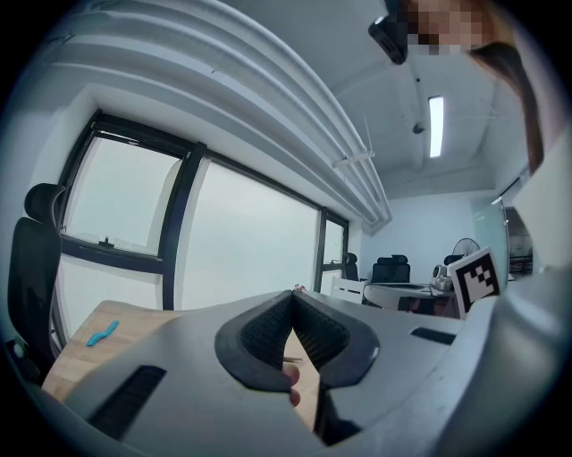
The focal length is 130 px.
Judging by depth only, is the spot at pixel (375, 262) nearer to the viewer than the spot at pixel (302, 115)? (yes/no) Answer: no
Judging by depth only, is the spot at pixel (324, 272) nearer to the viewer than the spot at pixel (189, 248)? (yes/no) Answer: no
Judging by depth only, is the spot at pixel (329, 220) nearer to the viewer than the spot at pixel (271, 126)? (yes/no) Answer: no
The spot at pixel (256, 281) — depth? Answer in m. Just the number. Answer: 1.188
Please determine how far apart the spot at pixel (271, 126) and the spot at pixel (256, 281) are. Answer in m. Just the number. Answer: 1.337
Estimate the real-world distance between the spot at pixel (302, 115) and the spot at pixel (324, 272). Answer in m. Just the number. Answer: 1.869
